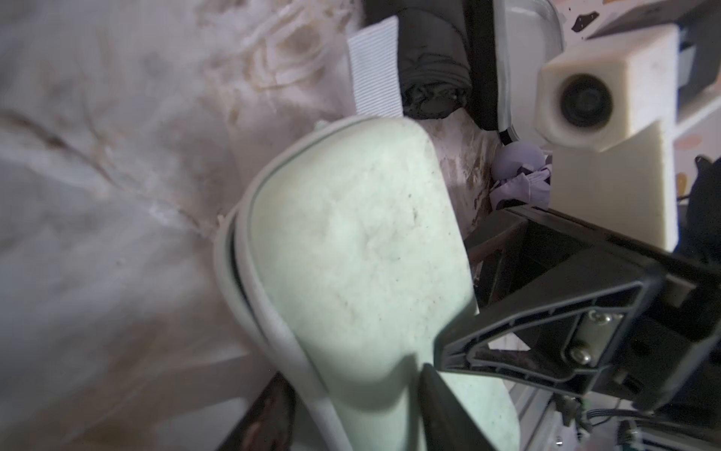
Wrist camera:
The vertical component of the white strap's offset from the gripper axis, in the wrist image, is 9.9 centimeters up.
For the fingers to line up with the lilac umbrella seen at (518, 176), the hand should shift 12.8 centimeters to the right.
Taken left-right from the claw, the black umbrella seen at (433, 58) is located 3.9 centimeters to the right.
The white strap lies ahead of the gripper tips, along the gripper axis, by 7.9 centimeters.
